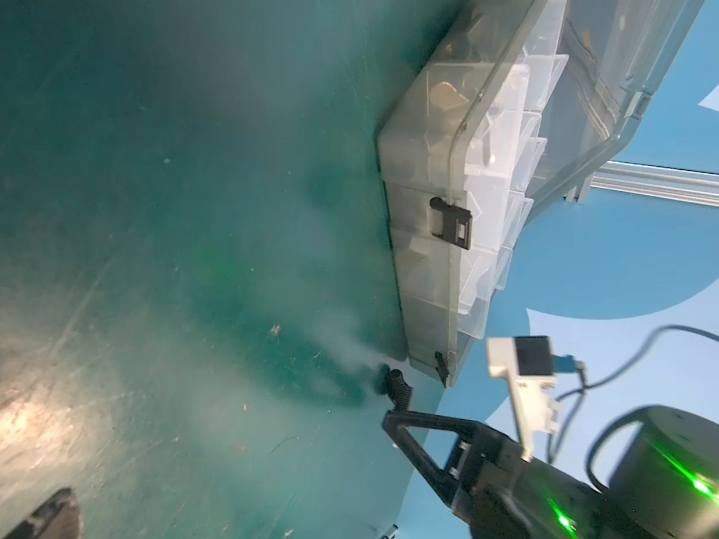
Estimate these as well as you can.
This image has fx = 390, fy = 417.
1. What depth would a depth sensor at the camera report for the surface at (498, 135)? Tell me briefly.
The depth is 24.3 centimetres.
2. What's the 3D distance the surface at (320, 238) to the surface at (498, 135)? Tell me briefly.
Just about 12.1 centimetres.
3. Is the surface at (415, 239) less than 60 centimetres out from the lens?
yes
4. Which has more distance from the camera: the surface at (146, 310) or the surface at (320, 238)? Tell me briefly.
the surface at (320, 238)
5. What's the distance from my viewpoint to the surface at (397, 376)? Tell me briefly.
Estimated at 39.1 centimetres.
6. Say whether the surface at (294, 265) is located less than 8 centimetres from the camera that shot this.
no
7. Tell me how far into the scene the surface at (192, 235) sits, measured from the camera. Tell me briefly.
About 12.6 centimetres.
